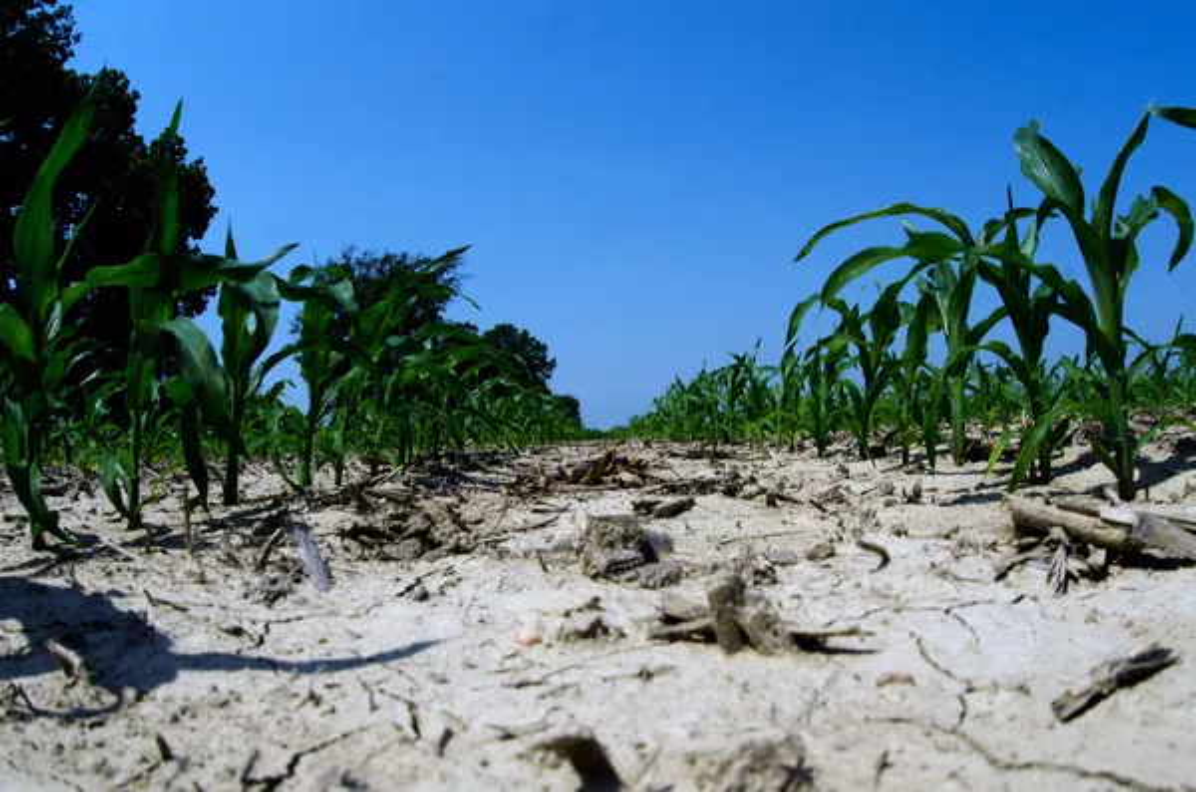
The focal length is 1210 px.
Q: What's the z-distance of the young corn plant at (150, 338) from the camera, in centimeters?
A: 79.0 cm.
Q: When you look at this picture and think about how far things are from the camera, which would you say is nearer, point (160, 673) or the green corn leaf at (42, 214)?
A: Point (160, 673).
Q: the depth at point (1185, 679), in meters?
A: 0.503 m.
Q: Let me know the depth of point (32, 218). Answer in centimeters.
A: 72.9 cm.
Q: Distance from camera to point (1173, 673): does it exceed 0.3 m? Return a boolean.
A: True
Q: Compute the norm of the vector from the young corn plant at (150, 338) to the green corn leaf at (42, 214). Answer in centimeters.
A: 10.1 cm.
